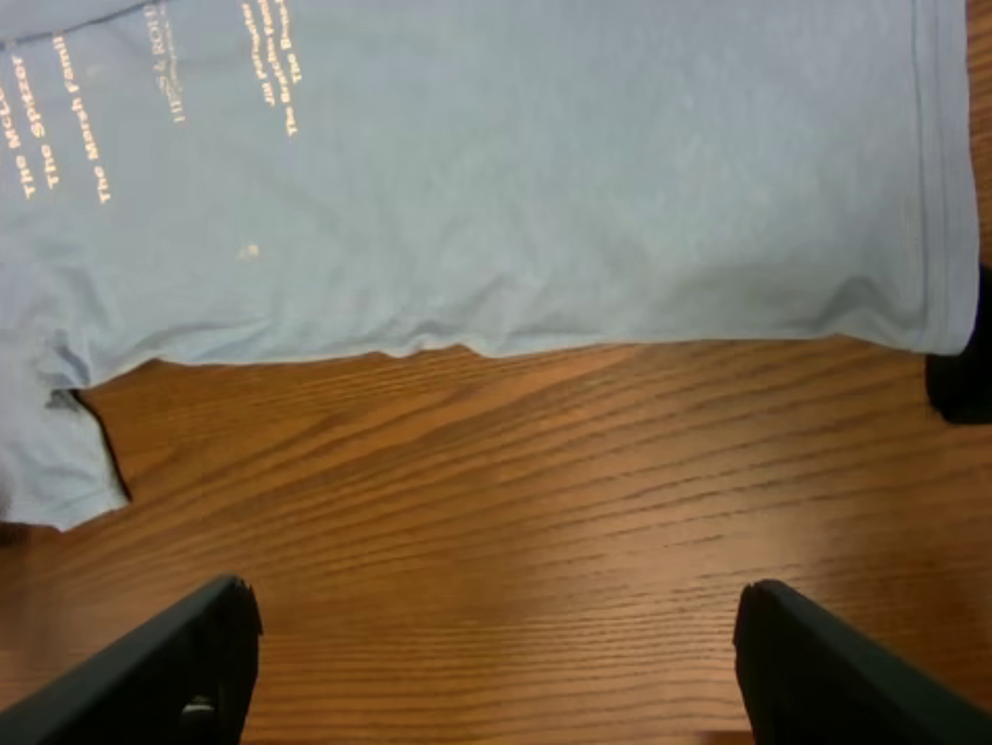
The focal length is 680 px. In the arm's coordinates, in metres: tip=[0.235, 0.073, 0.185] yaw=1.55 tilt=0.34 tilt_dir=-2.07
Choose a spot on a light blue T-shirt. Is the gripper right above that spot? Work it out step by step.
Light blue T-shirt: at (213, 180)
Spot straight below the gripper: (644, 329)
Offset right in the image ≈ -0.208 m
Offset up in the image ≈ 0.059 m
Image right, in the arm's axes = (cos(yaw), sin(yaw)) = (cos(1.55), sin(1.55)) = (0.021, 1.000)
Image up, in the arm's axes = (-sin(yaw), cos(yaw)) = (-1.000, 0.021)
Move = offset right · image right + offset up · image up = -0.208 · (0.021, 1.000) + 0.059 · (-1.000, 0.021) = (-0.063, -0.207) m
New position = tip + move = (0.235, 0.073) + (-0.063, -0.207) = (0.172, -0.134) m
Distance to move = √((-0.063)² + (-0.207)²) = 0.216 m
Lined up (within 0.02 m)? 0.216 ≥ 0.02, so no
